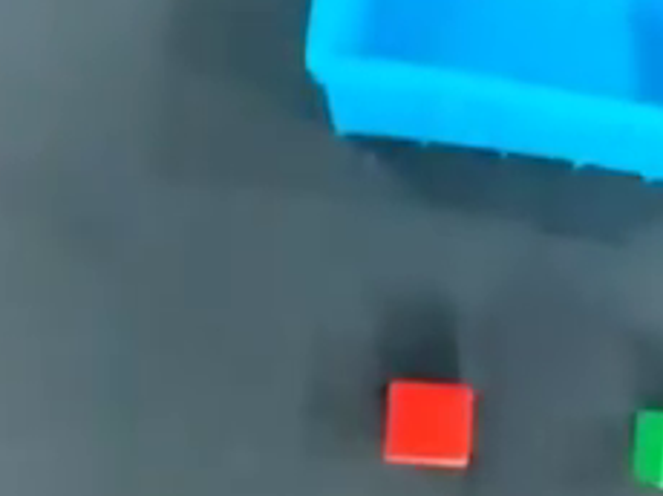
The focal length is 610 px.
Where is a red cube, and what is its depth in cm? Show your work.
Location: (430, 410)
Edges: (388, 421), (472, 427)
Apparent size = sqrt((472 - 388)**2 + (427 - 421)**2) = 84 px
Physical size ~ 3.1 cm
Depth = focal length * physical size / apparent size = 610 * 3.1 / 84 = 22.5 cm
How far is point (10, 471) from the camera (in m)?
0.237
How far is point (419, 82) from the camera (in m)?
0.190
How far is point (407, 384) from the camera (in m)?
0.223
